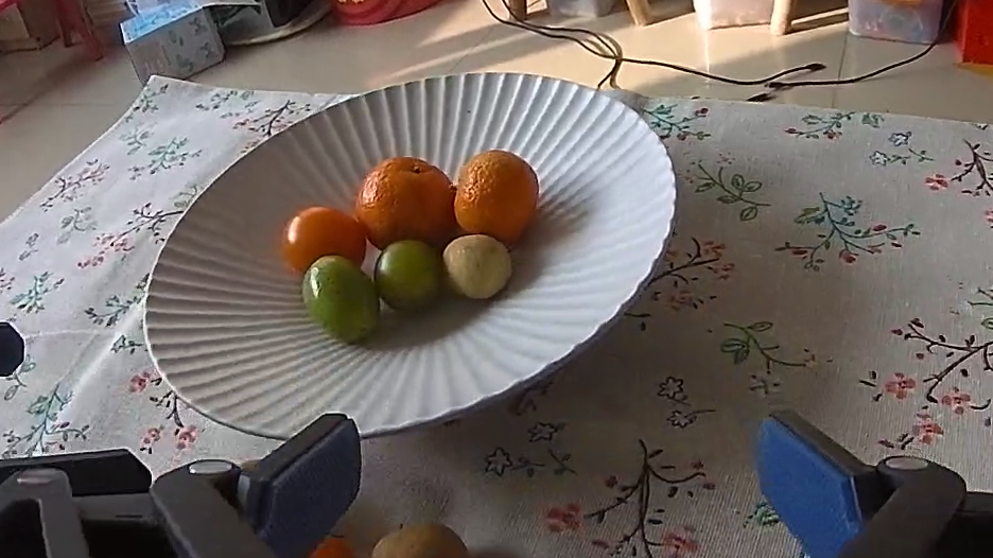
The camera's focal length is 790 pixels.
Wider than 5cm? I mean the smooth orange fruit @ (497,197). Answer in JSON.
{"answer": false}
